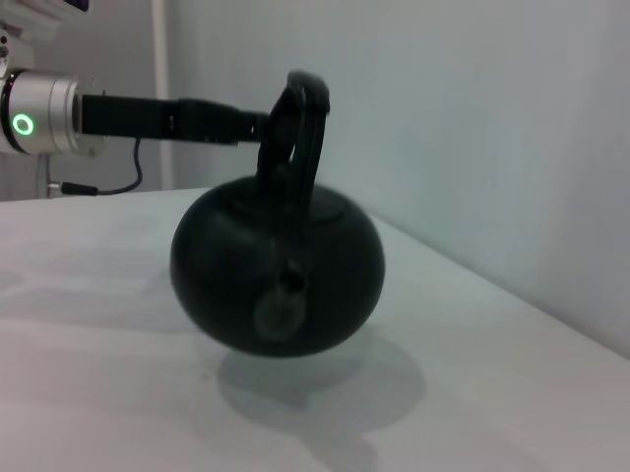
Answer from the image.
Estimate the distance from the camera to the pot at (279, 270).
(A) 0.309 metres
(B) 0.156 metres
A
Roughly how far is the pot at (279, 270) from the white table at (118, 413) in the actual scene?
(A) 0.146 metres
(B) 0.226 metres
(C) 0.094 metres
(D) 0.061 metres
A
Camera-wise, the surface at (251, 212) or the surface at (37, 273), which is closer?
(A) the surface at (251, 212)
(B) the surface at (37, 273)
A
